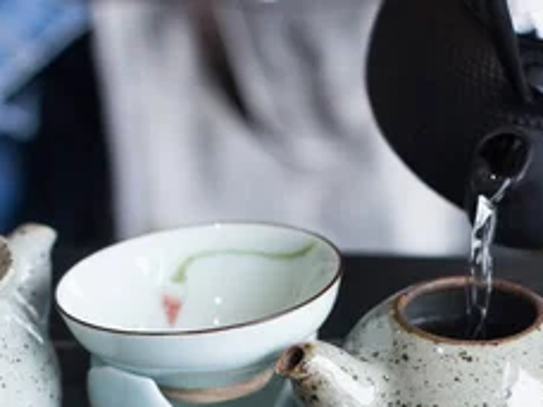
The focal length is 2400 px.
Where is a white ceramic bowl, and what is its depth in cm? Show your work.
Pixel: (201, 301)
Endpoints: (65, 317), (339, 284)
Apparent size = sqrt((339 - 65)**2 + (317 - 284)**2) = 276 px
Actual size ~ 9.5 cm
Depth = focal length * actual size / apparent size = 2400 * 9.5 / 276 = 82.6 cm
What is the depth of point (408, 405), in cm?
75.4
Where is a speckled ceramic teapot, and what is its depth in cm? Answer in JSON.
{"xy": [465, 393], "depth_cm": 74.9}
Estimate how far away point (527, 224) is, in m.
0.79
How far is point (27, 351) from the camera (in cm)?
78.2
